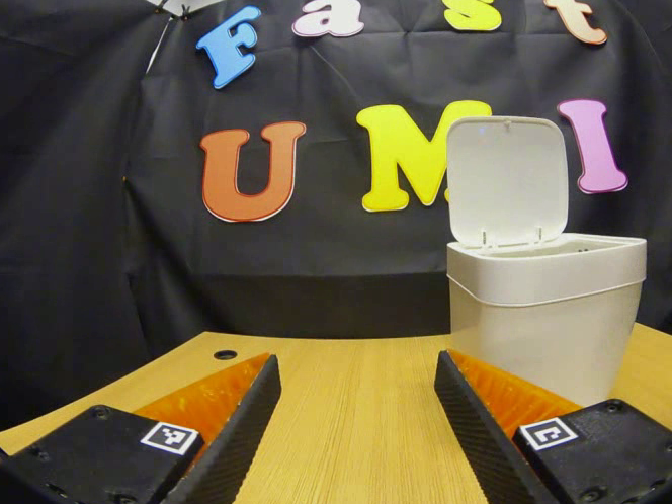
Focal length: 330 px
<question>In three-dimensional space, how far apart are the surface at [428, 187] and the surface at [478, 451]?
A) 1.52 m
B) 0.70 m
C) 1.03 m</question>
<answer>B</answer>
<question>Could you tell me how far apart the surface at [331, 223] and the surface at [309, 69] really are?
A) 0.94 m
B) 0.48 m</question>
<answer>B</answer>
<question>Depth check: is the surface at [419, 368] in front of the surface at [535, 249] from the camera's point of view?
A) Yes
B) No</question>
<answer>B</answer>
